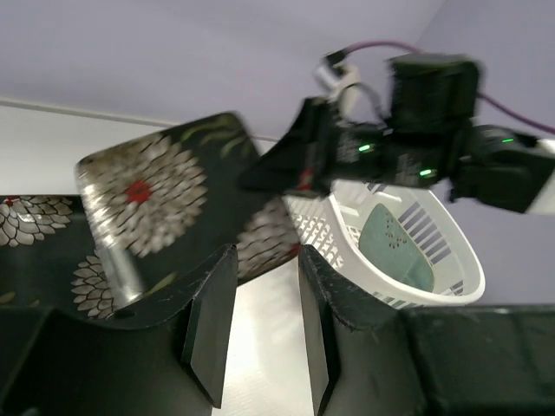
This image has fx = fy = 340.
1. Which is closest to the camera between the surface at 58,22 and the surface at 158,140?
The surface at 158,140
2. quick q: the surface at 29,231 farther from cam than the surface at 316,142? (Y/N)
Y
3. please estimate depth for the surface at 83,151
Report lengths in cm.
56.4 cm
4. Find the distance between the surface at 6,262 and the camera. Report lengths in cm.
35.7 cm
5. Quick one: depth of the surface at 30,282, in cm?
35.6 cm
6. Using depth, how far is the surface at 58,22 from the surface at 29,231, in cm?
36.9 cm
